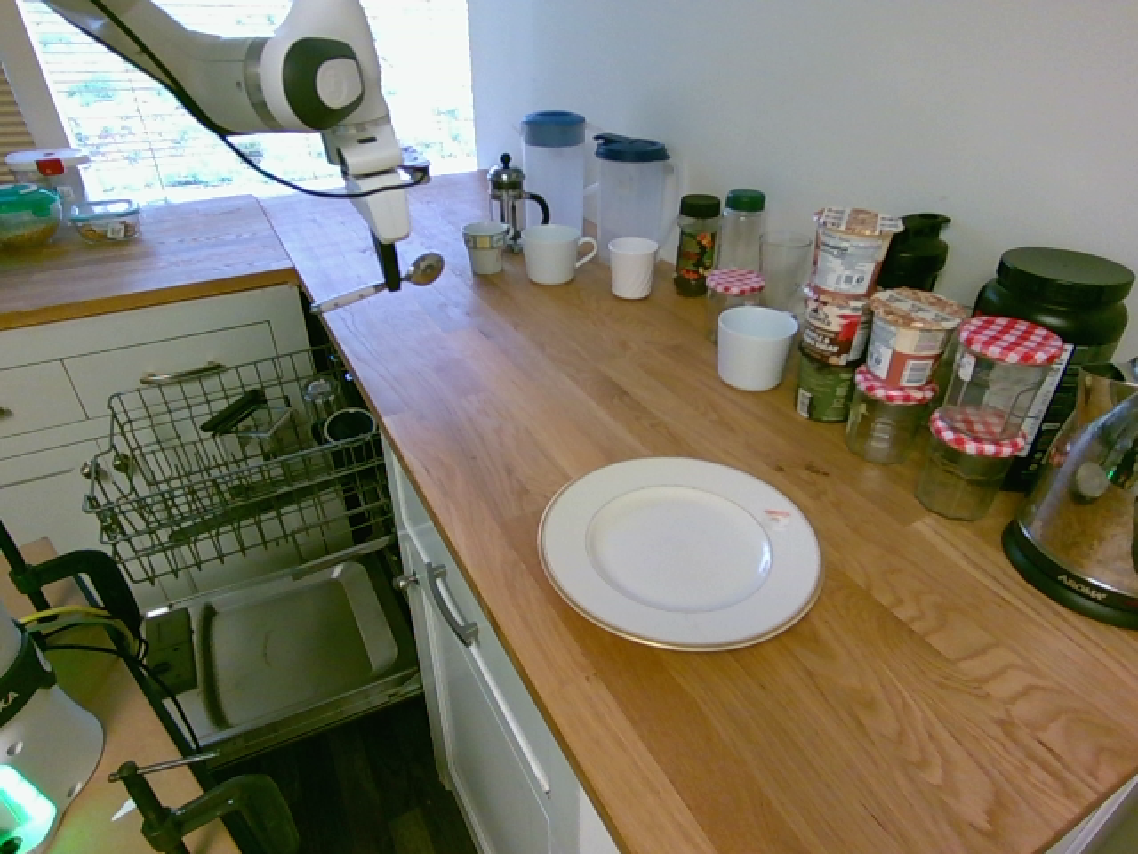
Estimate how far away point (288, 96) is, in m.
0.668
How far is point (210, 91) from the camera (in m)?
0.695
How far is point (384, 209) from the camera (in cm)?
77.9
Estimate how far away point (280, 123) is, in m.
0.699
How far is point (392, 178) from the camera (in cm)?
77.6
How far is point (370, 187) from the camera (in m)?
0.768
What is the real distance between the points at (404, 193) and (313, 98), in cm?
13.6
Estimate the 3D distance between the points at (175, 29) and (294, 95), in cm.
12.5
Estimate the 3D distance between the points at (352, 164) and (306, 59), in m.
0.113
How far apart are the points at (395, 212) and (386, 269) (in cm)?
13.1
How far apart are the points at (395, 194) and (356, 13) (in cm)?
18.5
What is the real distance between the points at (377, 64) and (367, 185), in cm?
13.6
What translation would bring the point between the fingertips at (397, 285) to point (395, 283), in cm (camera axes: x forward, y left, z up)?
-1.1, 0.0, 0.0
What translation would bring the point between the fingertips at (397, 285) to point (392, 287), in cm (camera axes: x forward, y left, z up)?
-1.0, 0.5, -0.5
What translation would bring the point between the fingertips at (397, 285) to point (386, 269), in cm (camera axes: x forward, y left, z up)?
-3.1, 0.6, 1.5
